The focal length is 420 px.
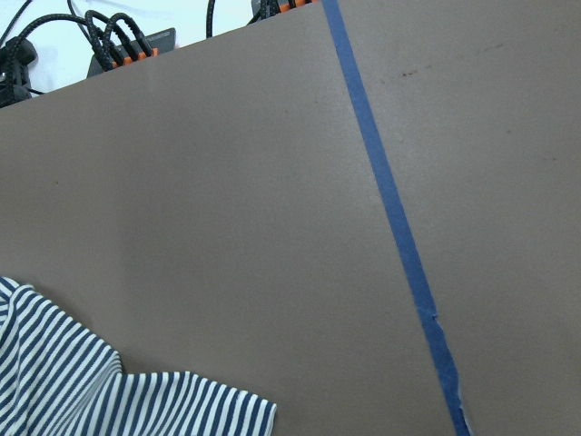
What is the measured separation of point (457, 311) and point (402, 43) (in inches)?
6.81

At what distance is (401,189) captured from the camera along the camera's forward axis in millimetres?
248

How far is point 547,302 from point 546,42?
0.160 m

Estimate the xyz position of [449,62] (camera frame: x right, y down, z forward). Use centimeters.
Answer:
(10.0, -9.8, 26.6)

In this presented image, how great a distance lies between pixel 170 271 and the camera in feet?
0.853

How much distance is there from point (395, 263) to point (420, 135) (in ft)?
0.265

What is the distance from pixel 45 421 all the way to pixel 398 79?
295 mm

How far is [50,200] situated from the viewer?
29.1 centimetres

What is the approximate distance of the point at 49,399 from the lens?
24.5 cm

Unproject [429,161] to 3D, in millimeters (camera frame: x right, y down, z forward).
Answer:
(82, -33, 250)

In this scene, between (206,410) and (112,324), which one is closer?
(206,410)

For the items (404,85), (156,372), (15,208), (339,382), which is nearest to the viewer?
(339,382)

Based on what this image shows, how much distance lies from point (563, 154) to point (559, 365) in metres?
0.115

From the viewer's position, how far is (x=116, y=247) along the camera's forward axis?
271mm

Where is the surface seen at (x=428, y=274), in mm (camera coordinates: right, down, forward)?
(76, 32, 231)

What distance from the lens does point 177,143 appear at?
0.285m

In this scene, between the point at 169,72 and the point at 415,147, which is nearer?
the point at 415,147

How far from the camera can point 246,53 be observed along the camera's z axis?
0.972 ft

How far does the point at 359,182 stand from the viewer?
0.254 metres

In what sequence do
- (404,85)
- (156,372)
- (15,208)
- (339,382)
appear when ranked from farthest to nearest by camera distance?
(15,208) → (404,85) → (156,372) → (339,382)

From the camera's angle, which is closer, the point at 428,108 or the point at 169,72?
the point at 428,108

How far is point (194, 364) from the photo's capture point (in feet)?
0.793

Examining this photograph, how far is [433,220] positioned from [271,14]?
0.222 m
